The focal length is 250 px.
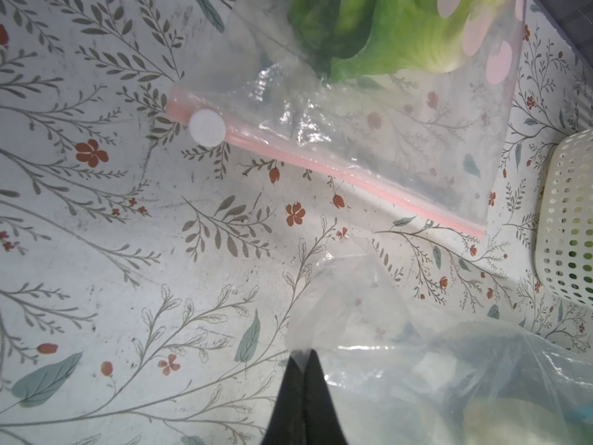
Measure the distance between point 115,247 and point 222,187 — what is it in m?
0.070

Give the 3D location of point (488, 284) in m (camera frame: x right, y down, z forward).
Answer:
(0.217, 0.065, 0.276)

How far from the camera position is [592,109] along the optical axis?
1.150 feet

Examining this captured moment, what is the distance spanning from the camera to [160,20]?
0.154 meters

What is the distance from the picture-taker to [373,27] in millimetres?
127

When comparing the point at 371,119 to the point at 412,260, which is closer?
the point at 371,119

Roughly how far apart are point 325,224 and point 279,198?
0.043 metres

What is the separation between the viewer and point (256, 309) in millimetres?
181

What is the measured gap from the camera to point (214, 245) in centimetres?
16.9

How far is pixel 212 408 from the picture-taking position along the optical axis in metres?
0.171

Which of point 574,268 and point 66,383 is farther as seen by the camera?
point 574,268

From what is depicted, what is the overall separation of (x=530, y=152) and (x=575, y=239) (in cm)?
10.6

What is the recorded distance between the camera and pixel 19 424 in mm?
136

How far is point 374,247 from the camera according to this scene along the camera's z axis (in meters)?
0.217

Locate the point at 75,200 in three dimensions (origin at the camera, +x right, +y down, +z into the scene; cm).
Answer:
(-12.3, -1.1, 14.1)

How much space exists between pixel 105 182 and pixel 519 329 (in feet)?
1.437

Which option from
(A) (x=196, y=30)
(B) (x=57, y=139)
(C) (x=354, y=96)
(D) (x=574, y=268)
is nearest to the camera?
(B) (x=57, y=139)

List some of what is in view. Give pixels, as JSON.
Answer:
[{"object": "pink-zipped bag", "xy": [331, 170]}]
